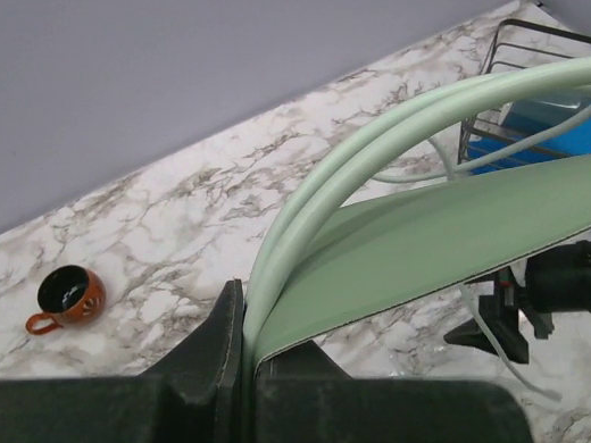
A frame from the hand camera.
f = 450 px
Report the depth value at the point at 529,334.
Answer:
54.4 centimeters.
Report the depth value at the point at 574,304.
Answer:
35.3 centimeters.
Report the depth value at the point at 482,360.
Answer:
54.0 centimeters.
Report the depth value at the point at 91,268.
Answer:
66.3 centimeters.
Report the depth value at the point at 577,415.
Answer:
50.0 centimeters.
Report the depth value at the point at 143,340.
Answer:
59.7 centimeters.
